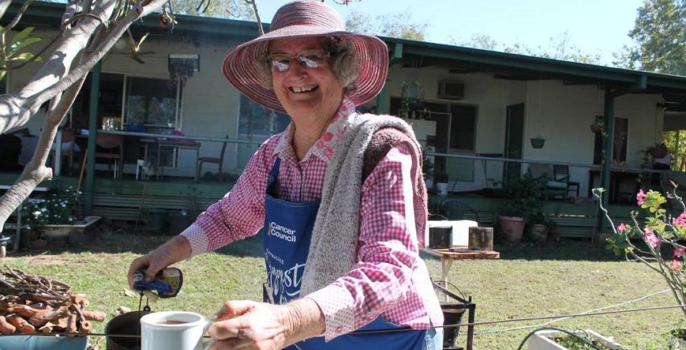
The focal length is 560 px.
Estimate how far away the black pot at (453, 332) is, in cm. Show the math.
Edge pixels: (452, 303), (455, 347)
True size ≈ 30.0 cm
Size in pixels = sqrt((455 - 452)^2 + (347 - 303)^2) = 44 px
Distance from the camera = focal length * true size / size in pixels = 560 * 30.0 / 44 = 381.8 cm
